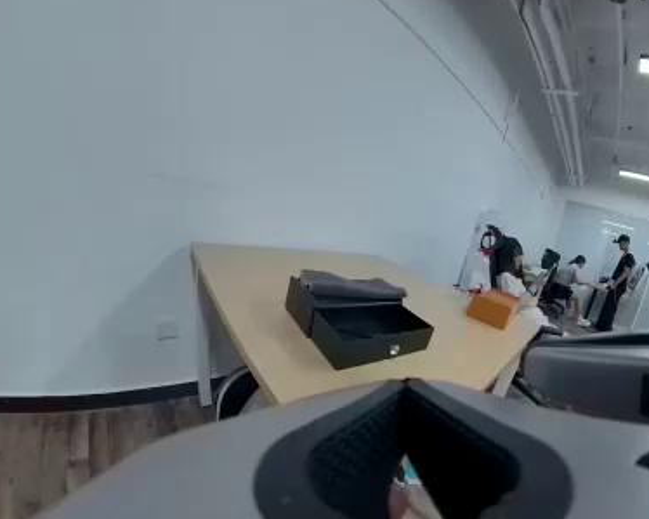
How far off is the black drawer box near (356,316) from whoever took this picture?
0.582 metres.

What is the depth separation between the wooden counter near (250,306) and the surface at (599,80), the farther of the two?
1.077 metres.

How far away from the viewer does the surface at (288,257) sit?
1.097 metres.

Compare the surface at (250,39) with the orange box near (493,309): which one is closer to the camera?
The orange box near (493,309).

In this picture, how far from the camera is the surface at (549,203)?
3.394 metres.

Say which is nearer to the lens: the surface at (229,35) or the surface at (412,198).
The surface at (229,35).

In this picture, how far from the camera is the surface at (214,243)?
1.071 metres.

